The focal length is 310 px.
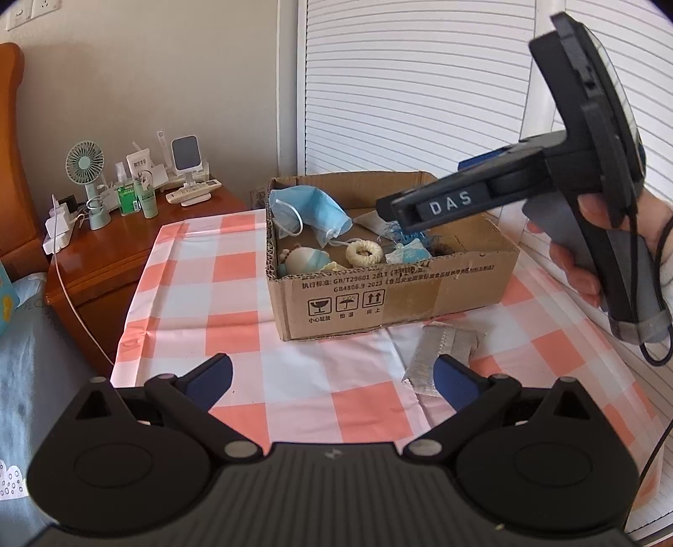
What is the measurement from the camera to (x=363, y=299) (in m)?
0.279

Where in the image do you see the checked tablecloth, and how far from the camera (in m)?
(236, 295), 0.351 m

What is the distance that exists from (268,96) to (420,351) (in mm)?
958

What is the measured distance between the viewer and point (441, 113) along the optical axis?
1.808 feet

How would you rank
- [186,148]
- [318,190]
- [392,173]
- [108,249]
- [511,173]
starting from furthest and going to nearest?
[186,148] → [108,249] → [392,173] → [318,190] → [511,173]

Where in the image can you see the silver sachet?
(442, 349)

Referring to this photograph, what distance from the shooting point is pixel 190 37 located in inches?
24.70

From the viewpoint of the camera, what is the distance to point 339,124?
82.5 centimetres

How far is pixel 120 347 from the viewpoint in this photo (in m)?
0.283

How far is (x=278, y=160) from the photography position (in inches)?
41.43

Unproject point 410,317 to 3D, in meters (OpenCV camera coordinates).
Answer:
(0.079, 0.035, 0.310)

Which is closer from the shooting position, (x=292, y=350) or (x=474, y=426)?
(x=474, y=426)

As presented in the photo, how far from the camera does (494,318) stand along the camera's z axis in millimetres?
323

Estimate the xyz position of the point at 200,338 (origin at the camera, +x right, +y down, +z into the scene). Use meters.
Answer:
(-0.134, 0.056, 0.297)

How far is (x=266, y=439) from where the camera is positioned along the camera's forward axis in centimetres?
22.2

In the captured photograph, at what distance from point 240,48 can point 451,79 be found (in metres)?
0.657

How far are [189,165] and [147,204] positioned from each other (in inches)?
5.43

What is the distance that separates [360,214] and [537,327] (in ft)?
0.996

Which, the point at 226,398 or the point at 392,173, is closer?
the point at 226,398
